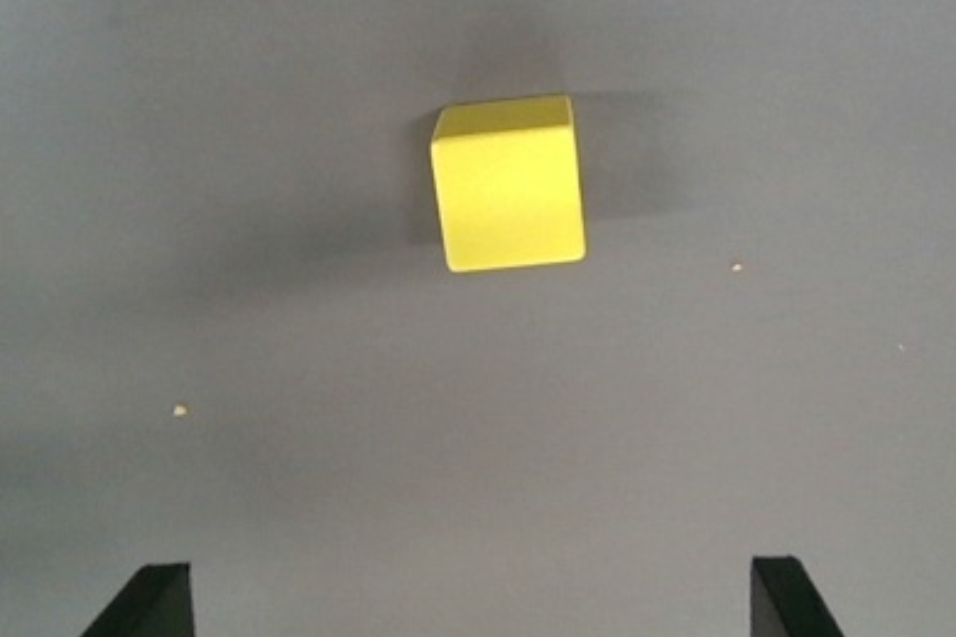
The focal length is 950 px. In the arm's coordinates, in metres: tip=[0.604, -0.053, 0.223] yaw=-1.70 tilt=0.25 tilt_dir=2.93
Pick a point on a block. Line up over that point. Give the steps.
Block: pixel (508, 187)
Spot straight below the gripper: (508, 221)
Error right in the picture: about 0.000 m
Error up in the picture: about 0.012 m
Picture right, in the arm's axes = (cos(yaw), sin(yaw)) = (cos(-1.70), sin(-1.70)) = (-0.129, -0.992)
Picture up, in the arm's axes = (-sin(yaw), cos(yaw)) = (0.992, -0.129)
Move = error right * picture right + error up * picture up = 0.000 * (-0.129, -0.992) + 0.012 * (0.992, -0.129) = (0.012, -0.002) m
Target = tip + move = (0.604, -0.053) + (0.012, -0.002) = (0.616, -0.055) m
Length of the move = sqrt(0.012^2 + (-0.002)^2) = 0.012 m
Lined up before the move (within 0.02 m)? 0.012 < 0.02, so yes
